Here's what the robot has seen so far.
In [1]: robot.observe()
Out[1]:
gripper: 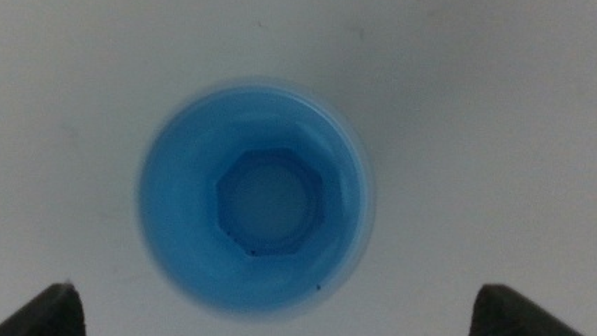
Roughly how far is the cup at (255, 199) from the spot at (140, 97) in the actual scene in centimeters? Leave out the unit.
6.7
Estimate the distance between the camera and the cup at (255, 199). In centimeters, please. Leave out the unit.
25.8
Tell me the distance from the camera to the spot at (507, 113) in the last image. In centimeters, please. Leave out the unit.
26.1
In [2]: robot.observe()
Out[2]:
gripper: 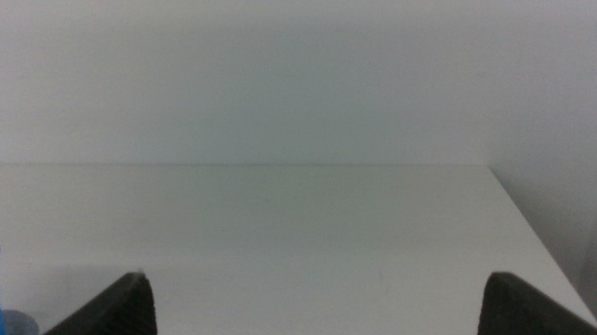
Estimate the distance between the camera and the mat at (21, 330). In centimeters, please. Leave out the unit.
37.9
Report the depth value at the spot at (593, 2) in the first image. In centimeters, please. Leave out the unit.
26.4
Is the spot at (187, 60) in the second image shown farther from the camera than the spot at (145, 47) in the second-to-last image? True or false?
True
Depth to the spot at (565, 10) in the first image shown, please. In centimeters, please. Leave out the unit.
26.4
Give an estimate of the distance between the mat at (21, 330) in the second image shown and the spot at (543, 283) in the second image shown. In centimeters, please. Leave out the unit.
40.3
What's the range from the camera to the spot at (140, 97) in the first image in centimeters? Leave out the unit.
26.4
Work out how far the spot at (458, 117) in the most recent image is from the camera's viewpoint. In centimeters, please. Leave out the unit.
63.5
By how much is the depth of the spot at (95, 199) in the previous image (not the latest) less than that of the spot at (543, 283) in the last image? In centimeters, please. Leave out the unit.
17.9
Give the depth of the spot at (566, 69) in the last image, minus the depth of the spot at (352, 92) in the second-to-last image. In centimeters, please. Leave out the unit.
34.9
